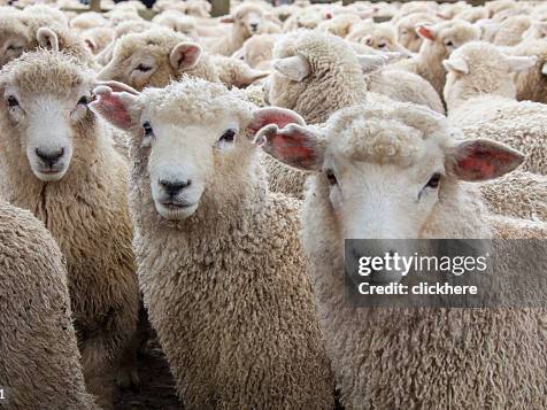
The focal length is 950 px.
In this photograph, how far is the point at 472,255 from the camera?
273cm

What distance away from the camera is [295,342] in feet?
10.9

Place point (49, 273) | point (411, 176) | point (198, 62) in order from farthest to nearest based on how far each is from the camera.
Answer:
1. point (198, 62)
2. point (49, 273)
3. point (411, 176)

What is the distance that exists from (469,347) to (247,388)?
2.95 feet

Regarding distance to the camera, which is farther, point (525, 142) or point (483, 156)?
point (525, 142)

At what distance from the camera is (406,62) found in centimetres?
905

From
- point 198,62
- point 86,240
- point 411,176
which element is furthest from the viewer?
point 198,62

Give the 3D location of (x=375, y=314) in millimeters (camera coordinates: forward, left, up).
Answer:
(2746, -294, -316)

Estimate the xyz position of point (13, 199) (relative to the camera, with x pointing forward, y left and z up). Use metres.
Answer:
(3.98, 1.09, 0.02)

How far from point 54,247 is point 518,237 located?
61.4 inches

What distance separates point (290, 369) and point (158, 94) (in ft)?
3.52

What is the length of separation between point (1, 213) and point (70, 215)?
29.9 inches

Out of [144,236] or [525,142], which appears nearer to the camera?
[144,236]

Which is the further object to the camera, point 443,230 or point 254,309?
point 254,309

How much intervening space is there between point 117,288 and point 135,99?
918mm

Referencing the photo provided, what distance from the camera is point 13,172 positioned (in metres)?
4.00

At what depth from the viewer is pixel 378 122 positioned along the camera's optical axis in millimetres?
2673

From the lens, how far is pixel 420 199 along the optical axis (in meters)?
2.62

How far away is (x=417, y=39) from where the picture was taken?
10.9 metres

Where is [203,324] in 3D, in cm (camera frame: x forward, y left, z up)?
(333, 24, -42)

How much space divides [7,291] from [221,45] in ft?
27.1

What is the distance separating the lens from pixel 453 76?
22.8 feet

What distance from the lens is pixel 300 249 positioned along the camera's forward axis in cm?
347
